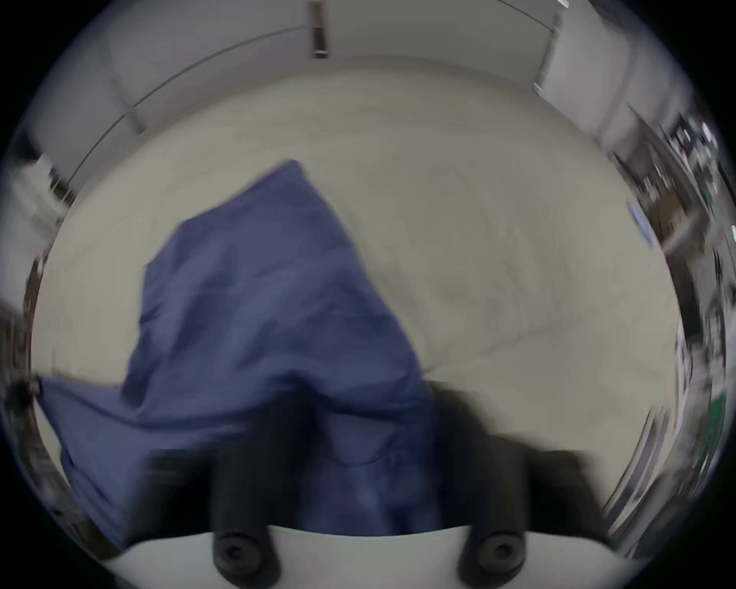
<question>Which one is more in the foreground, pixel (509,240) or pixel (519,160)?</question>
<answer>pixel (509,240)</answer>
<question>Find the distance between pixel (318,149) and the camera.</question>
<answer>about 14 cm</answer>
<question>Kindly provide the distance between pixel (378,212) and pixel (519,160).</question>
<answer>about 16 cm</answer>
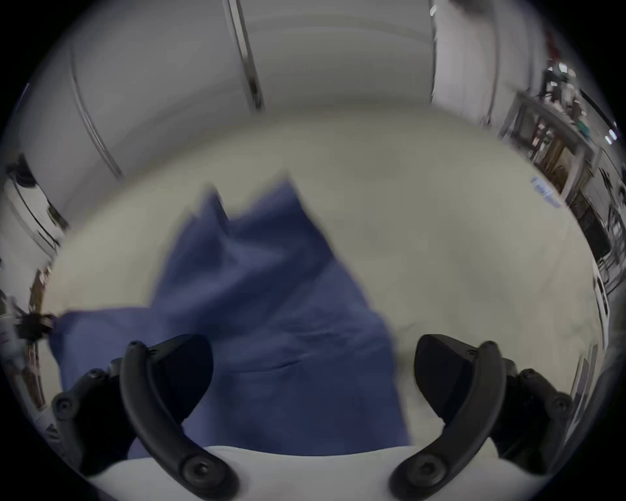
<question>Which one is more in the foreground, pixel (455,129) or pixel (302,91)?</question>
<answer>pixel (455,129)</answer>
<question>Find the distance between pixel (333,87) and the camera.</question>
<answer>about 33 cm</answer>
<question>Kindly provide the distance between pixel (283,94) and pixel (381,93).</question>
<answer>about 24 cm</answer>
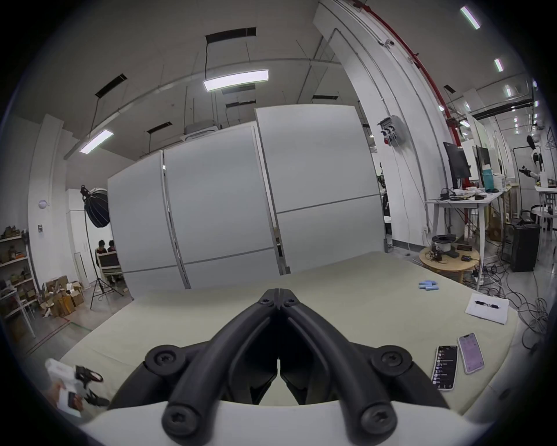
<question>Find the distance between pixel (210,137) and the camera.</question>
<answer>about 139 cm</answer>
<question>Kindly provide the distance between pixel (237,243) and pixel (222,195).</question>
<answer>about 46 cm</answer>
